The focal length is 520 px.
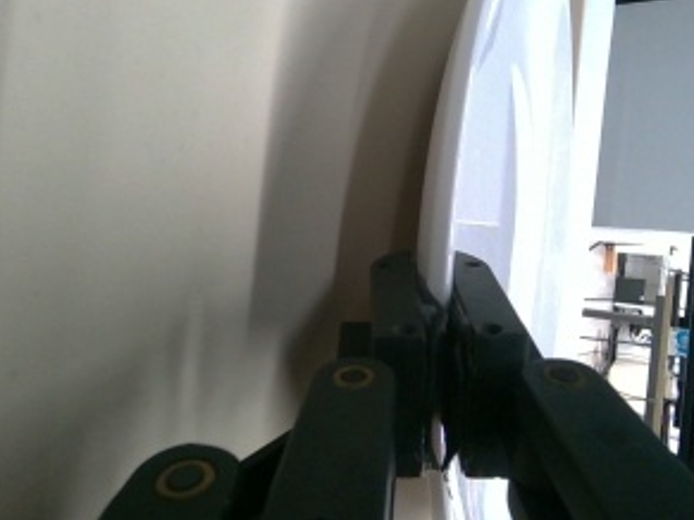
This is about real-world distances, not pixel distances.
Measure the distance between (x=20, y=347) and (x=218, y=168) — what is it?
0.038 metres

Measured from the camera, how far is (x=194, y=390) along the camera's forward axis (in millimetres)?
85

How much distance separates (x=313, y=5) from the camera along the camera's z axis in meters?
0.103

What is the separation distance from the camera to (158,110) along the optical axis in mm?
76

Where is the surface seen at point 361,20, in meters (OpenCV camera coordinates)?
(0.003, -0.054, 0.117)

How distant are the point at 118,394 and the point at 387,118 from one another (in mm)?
90

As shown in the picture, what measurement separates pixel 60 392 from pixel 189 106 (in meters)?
0.044

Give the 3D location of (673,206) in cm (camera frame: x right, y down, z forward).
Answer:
(93.2, -15.3, 141.4)

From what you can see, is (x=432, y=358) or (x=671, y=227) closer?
(x=432, y=358)

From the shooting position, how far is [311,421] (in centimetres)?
6.0

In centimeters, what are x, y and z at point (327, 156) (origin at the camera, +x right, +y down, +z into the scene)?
(-0.4, -2.2, 11.1)

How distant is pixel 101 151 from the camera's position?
2.73 inches

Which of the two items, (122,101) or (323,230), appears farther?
(323,230)

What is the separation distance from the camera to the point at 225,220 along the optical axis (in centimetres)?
8.8

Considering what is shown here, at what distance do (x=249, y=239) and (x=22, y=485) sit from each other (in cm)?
4.7

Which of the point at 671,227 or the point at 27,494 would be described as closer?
the point at 27,494

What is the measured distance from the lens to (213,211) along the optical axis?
0.282ft

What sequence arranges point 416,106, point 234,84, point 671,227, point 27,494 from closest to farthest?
point 27,494
point 234,84
point 416,106
point 671,227

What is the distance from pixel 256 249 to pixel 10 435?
45 mm

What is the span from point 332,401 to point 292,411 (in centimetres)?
3.3

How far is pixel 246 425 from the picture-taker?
0.096 meters

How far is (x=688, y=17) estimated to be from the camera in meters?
1.260

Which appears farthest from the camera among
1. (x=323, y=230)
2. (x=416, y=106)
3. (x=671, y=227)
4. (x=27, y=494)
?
(x=671, y=227)
